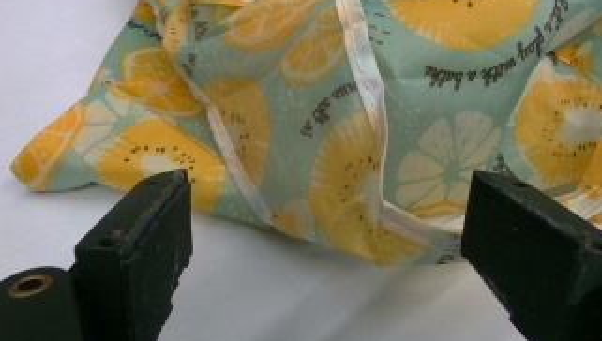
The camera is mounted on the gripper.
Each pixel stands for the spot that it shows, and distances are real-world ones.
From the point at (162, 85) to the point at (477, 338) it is 16.5 cm.
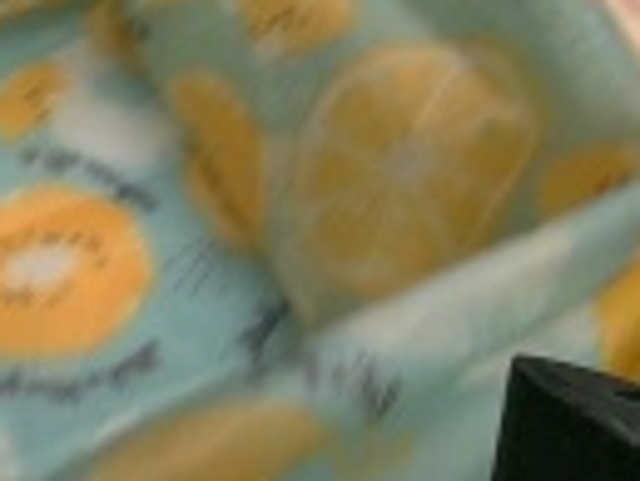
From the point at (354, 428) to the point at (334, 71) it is 9.5 cm.
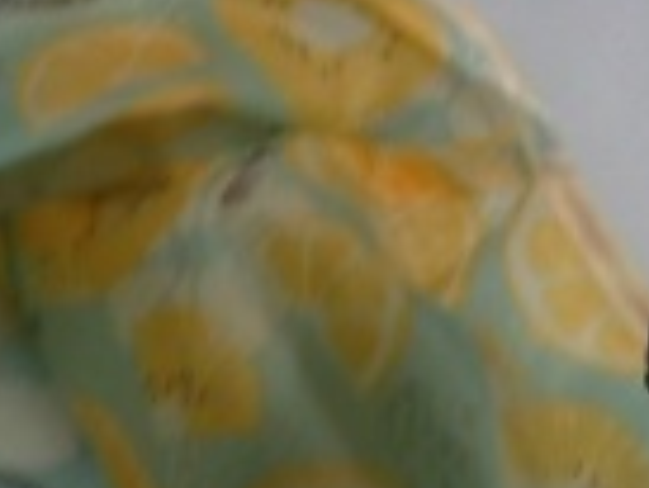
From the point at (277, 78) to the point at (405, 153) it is 3.3 cm.
